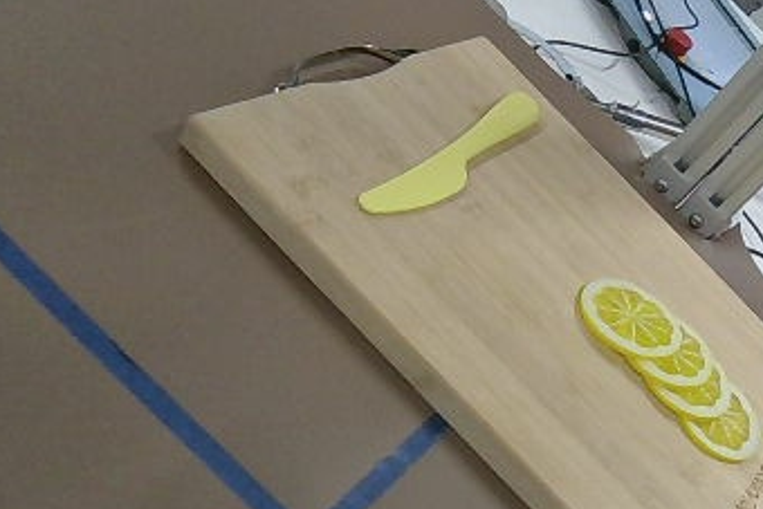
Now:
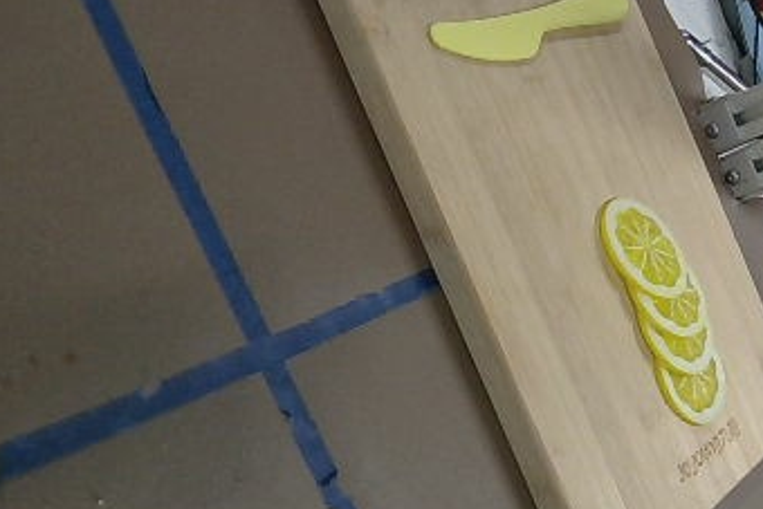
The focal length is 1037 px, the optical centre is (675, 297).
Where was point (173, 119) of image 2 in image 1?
[153, 371]
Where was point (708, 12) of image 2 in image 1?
[629, 76]
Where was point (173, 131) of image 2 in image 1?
[156, 381]
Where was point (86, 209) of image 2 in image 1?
[100, 480]
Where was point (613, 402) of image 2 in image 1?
[650, 470]
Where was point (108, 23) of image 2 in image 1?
[66, 309]
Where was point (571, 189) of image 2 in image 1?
[541, 291]
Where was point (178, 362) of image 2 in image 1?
out of view
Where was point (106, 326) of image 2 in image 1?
out of view
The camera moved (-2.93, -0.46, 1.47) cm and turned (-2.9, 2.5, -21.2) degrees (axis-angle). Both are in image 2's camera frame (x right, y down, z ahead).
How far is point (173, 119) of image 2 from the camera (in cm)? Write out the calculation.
In image 1: (153, 371)
Lens distortion: small
Corrected for the turn = (153, 371) rotated by (2.9, -2.5, 21.2) degrees = (113, 114)
Shift in x = 113 − 173 = -60 px
Pixels from centre = 113 − 675 = -562 px
Depth = (focal length × move right − pixels from centre × move ahead) / shift = (1037 × (-2.93) − (-562) × 1.47) / (-60) = (-3038.41 − (-826.14)) / (-60) = -2212.27 / (-60) = 36.9 cm
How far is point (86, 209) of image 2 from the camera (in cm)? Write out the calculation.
In image 1: (100, 480)
Lens distortion: small
Corrected for the turn = (100, 480) rotated by (2.9, -2.5, 21.2) degrees = (23, 198)
Shift in x = 23 − 86 = -63 px
Pixels from centre = 23 − 675 = -652 px
Depth = (focal length × move right − pixels from centre × move ahead) / shift = (1037 × (-2.93) − (-652) × 1.47) / (-63) = (-3038.41 − (-958.44)) / (-63) = -2079.97 / (-63) = 33.0 cm
